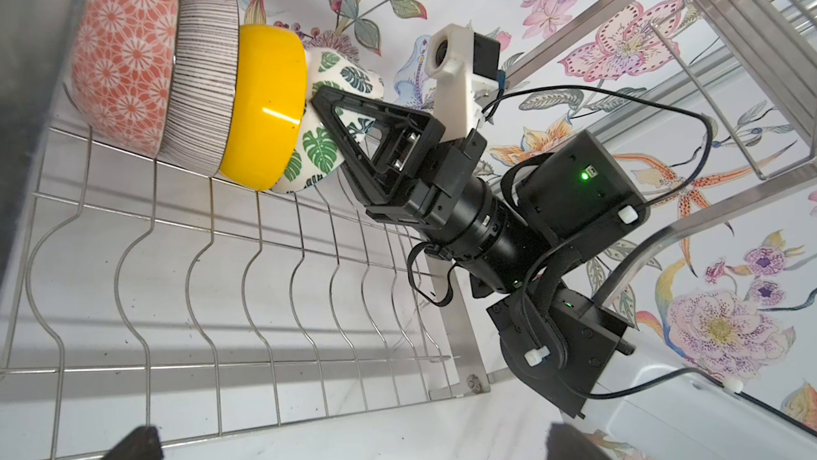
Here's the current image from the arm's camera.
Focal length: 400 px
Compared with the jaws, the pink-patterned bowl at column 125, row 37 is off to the left.
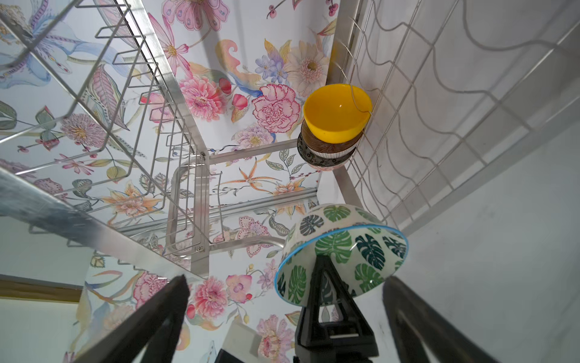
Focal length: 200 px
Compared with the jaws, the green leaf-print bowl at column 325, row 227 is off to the right.
